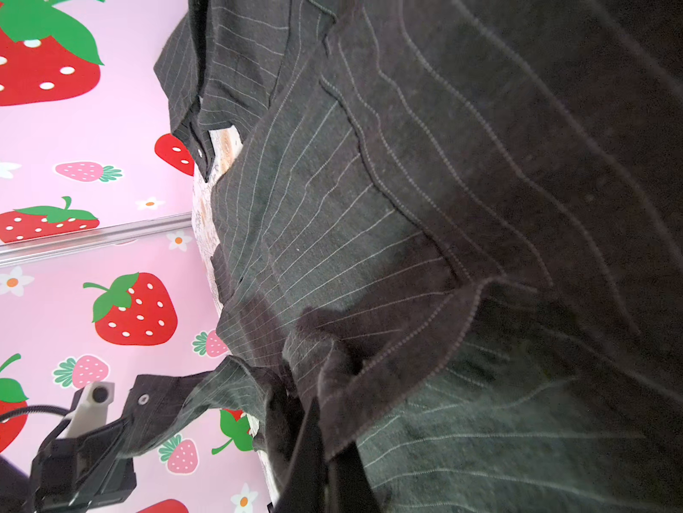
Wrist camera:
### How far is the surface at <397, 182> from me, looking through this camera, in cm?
9.3 centimeters

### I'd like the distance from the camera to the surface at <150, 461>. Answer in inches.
24.9 inches

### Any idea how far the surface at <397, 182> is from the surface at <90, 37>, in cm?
42.5 centimeters

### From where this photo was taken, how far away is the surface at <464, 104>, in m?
0.068 meters

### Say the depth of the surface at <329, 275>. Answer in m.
0.179 meters

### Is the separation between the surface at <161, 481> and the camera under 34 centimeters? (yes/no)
no

